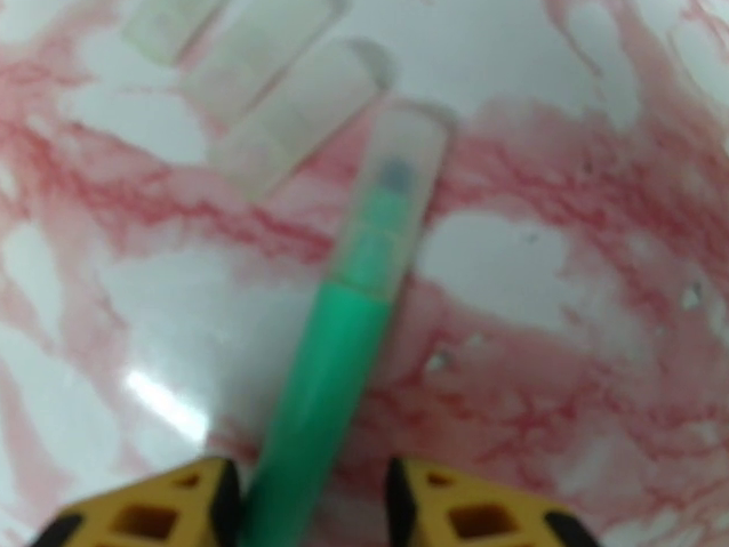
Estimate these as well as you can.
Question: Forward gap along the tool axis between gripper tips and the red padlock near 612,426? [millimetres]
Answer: There isn't a red padlock in this view.

